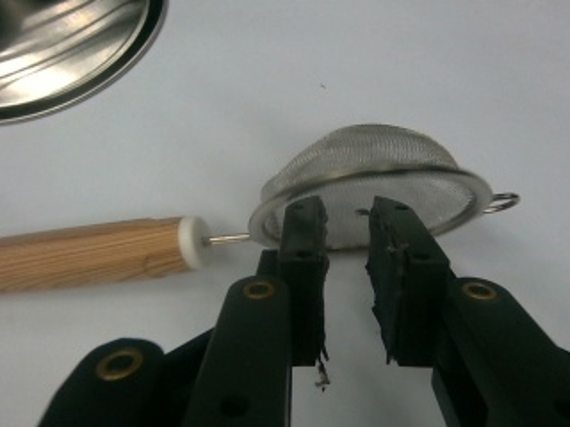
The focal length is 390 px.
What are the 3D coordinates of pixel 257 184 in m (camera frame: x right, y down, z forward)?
(-0.011, -0.012, 0.162)

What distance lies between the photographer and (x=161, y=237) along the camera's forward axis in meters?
0.129

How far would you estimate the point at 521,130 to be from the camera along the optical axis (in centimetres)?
16.7

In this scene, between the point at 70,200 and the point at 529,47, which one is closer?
the point at 70,200

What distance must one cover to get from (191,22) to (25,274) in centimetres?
14.4

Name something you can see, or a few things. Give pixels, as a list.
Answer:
- small strainer [376,184]

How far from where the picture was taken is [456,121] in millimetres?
170

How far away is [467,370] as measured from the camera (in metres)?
0.062

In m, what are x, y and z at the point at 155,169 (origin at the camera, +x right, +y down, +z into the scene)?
(-0.054, -0.019, 0.167)

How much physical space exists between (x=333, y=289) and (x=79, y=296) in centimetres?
9.4

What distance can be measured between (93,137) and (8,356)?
0.092 metres

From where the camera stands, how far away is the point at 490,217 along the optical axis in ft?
0.493

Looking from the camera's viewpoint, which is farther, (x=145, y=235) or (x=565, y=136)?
(x=565, y=136)

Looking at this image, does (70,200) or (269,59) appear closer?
(70,200)

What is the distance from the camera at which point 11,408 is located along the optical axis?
13.2 centimetres

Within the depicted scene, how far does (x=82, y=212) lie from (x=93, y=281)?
1.51 inches

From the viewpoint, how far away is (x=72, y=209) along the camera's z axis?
6.35 inches

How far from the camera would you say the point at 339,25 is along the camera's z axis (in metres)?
0.198
